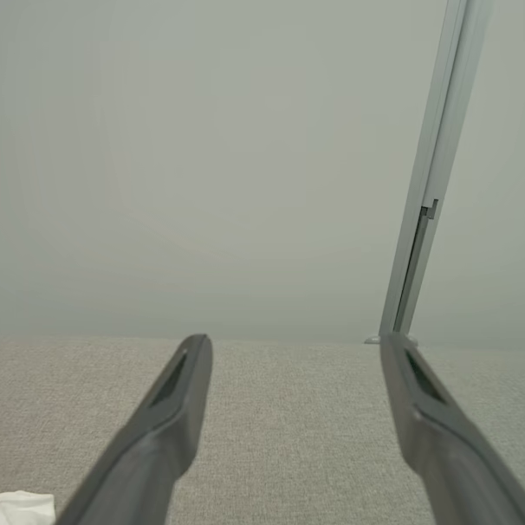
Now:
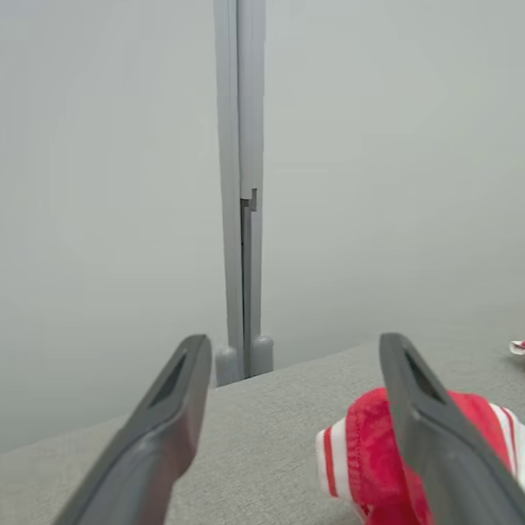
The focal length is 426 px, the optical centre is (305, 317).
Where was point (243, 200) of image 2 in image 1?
[424, 208]
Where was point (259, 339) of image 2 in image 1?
[406, 337]
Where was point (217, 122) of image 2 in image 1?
[419, 137]
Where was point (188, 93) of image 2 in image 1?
[402, 110]
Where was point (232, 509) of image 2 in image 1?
[377, 401]
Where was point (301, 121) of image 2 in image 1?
[493, 147]
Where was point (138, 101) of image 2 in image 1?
[362, 112]
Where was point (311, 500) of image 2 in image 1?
hidden
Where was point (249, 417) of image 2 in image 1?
hidden
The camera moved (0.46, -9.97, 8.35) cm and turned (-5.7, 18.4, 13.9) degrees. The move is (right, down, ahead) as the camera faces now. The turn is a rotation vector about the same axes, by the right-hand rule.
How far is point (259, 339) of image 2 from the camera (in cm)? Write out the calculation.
Match in image 1: (406, 337)
Lens distortion: small
With the camera's turn undone = (406, 337) rotated by (5.7, -18.4, -13.9) degrees = (265, 287)
Shift in y = 287 − 339 = -52 px
Pixels from centre = 287 − 317 = -30 px
Depth = (focal length × move down − pixels from centre × move ahead) ÷ shift = (426 × (-9.97) − (-30) × 8.35) ÷ (-52) = (-4247.22 − (-250.5)) ÷ (-52) = -3996.72 ÷ (-52) = 76.9 cm
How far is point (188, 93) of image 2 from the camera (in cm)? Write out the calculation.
Match in image 1: (402, 110)
Lens distortion: small
With the camera's turn undone = (402, 110) rotated by (5.7, -18.4, -13.9) degrees = (205, 54)
Shift in y = 54 − 93 = -39 px
Pixels from centre = 54 − 317 = -263 px
Depth = (focal length × move down − pixels from centre × move ahead) ÷ shift = (426 × (-9.97) − (-263) × 8.35) ÷ (-39) = (-4247.22 − (-2196.05)) ÷ (-39) = -2051.17 ÷ (-39) = 52.6 cm
